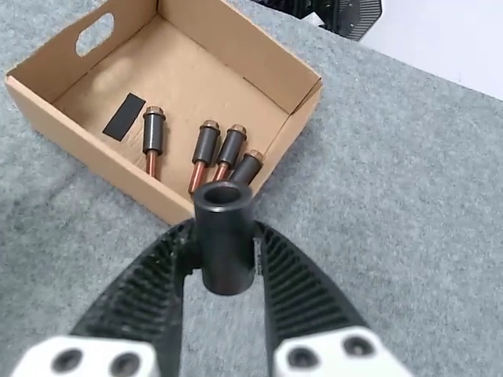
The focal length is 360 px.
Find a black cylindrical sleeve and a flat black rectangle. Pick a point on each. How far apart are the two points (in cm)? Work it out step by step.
Black cylindrical sleeve: at (226, 243), depth ≈ 12.0 cm
Flat black rectangle: at (125, 117), depth ≈ 33.0 cm
Offset in the image plane ≈ 13.3 cm
Depth offset = 33.0 − 12.0 = 21.0 cm
Straight-line distance = √(offset in the image plane² + depth offset²) = √(13.3² + 21.0²) = 24.9 cm
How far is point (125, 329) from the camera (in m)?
0.09
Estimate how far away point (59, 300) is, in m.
0.27
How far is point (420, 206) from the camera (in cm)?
41.1
